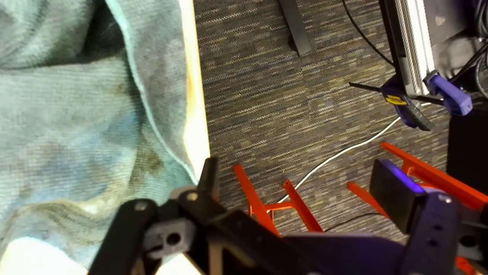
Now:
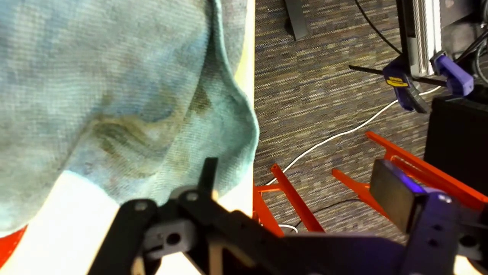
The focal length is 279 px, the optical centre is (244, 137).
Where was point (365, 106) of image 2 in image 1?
[377, 117]
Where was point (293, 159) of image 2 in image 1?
[305, 174]
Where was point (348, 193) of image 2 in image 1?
[366, 206]
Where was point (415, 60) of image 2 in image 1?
[409, 80]
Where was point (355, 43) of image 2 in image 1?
[362, 54]
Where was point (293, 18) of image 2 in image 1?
[295, 34]
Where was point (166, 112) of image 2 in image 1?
[98, 190]
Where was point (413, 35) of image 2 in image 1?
[404, 55]
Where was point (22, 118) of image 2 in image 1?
out of view
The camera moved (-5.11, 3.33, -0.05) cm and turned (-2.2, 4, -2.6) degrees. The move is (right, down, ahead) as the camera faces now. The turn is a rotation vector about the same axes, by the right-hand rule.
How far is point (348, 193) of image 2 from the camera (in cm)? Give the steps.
In image 1: (366, 206)
Lens distortion: small
Without the rotation = (366, 206) rotated by (2.2, -4, 2.6) degrees = (340, 198)
Parallax in x = 340 - 348 = -8 px, too small to triangulate
Estimated depth ≈ 170.9 cm
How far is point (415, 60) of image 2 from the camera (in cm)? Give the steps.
In image 1: (409, 80)
Lens distortion: small
Without the rotation = (409, 80) rotated by (2.2, -4, 2.6) degrees = (387, 78)
Parallax in x = 387 - 415 = -28 px
Pixels from centre = 387 - 244 = 143 px
Depth = (focal length · move right - pixels from centre · move ahead) / parallax = (279 · (-5.11) - 143 · (-0.05)) / (-28) = (-1425.69 - (-7.15)) / (-28) = -1418.54 / (-28) = 50.7 cm
